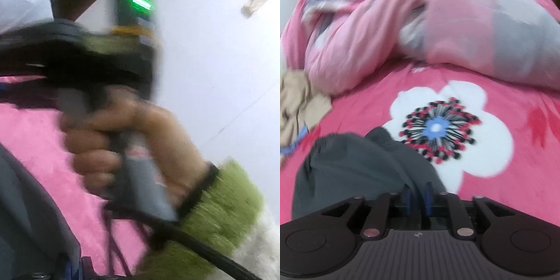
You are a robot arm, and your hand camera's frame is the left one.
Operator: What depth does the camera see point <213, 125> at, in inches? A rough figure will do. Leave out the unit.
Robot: 59
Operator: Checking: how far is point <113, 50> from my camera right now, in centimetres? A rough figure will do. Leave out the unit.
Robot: 22
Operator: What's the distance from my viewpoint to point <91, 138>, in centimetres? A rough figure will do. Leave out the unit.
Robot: 24
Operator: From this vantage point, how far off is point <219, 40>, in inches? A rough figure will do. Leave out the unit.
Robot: 63
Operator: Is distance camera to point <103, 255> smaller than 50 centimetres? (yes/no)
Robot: Yes.
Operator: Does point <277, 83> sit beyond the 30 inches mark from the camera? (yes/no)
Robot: Yes.
